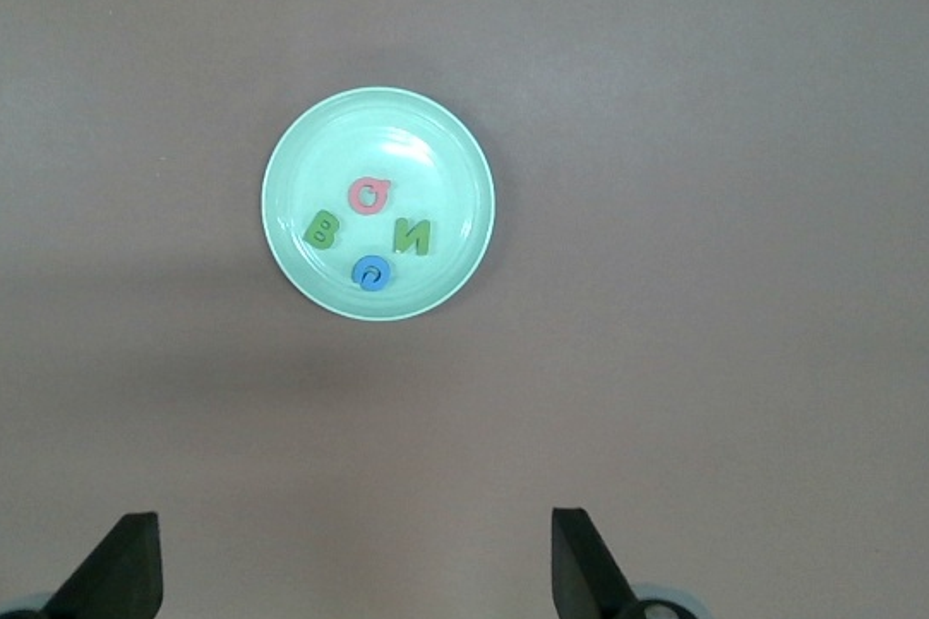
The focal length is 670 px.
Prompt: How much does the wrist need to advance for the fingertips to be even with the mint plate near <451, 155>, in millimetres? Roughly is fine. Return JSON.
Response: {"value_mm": 420}

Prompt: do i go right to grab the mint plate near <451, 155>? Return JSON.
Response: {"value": true}

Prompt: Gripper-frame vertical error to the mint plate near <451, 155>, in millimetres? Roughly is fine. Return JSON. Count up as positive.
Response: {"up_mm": 119}

